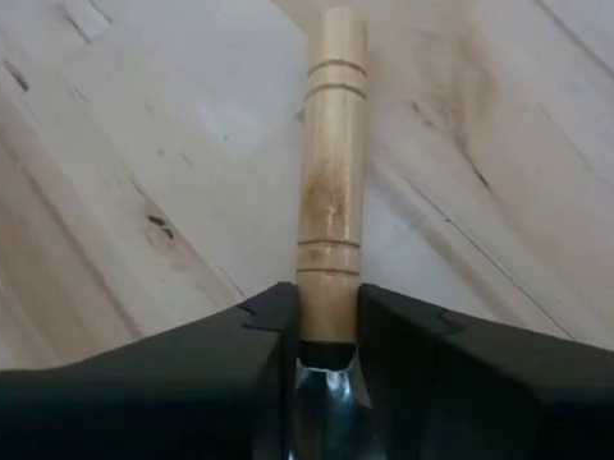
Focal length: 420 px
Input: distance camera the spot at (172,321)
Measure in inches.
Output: 4.6 inches
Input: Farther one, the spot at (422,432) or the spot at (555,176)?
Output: The spot at (555,176)
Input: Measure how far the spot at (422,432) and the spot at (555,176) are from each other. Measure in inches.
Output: 3.2 inches
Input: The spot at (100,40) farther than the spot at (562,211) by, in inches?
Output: 0.9 inches
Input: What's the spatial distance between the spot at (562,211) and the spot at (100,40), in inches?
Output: 6.0 inches
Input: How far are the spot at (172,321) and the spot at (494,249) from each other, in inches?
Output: 3.6 inches
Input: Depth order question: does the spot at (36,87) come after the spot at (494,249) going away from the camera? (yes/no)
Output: Yes
